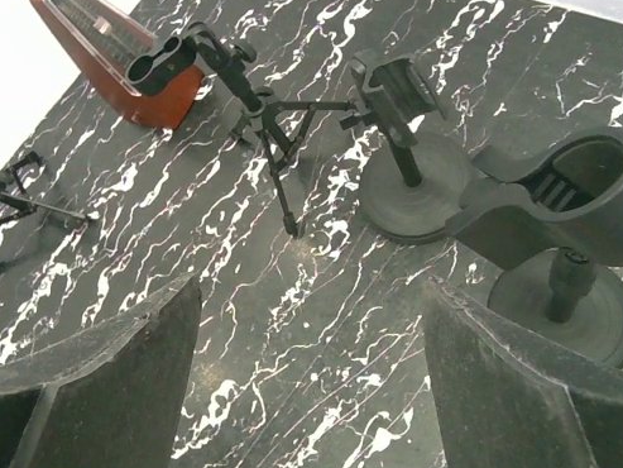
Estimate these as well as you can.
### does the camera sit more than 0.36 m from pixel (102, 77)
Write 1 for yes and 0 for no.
1

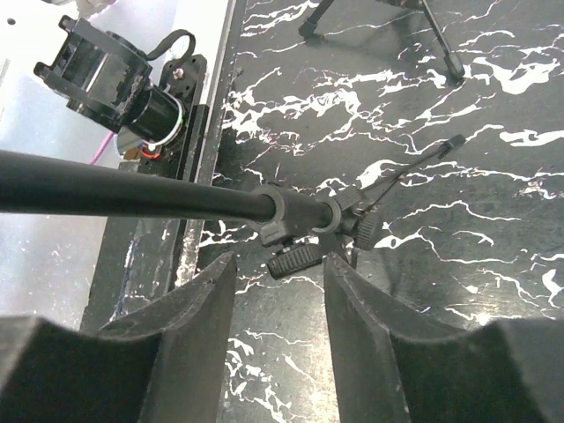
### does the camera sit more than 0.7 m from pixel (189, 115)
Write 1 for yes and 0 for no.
0

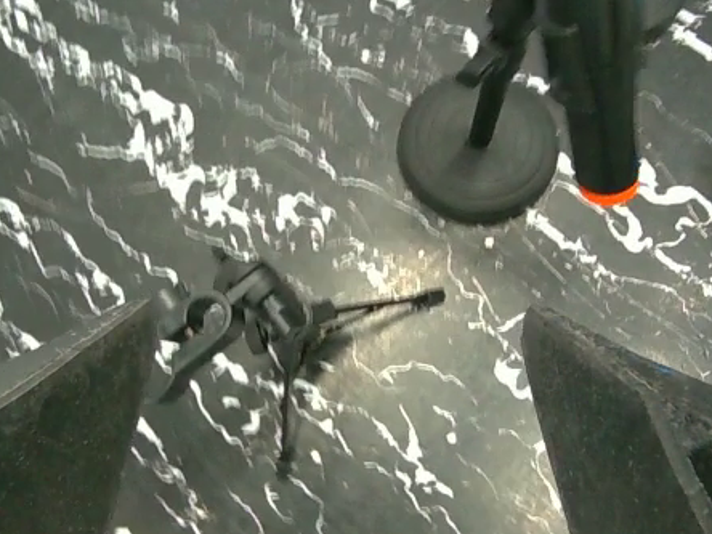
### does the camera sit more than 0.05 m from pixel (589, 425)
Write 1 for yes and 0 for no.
1

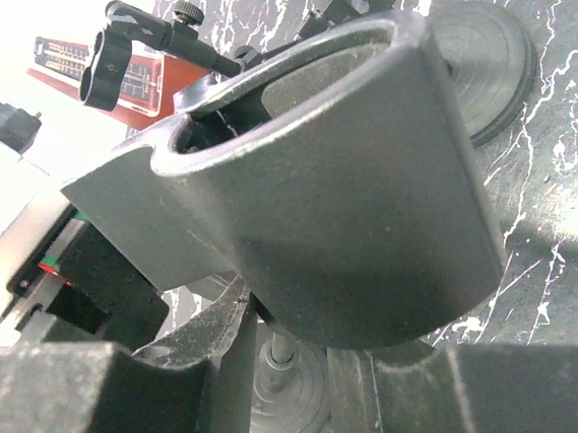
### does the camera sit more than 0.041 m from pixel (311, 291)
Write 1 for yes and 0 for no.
1

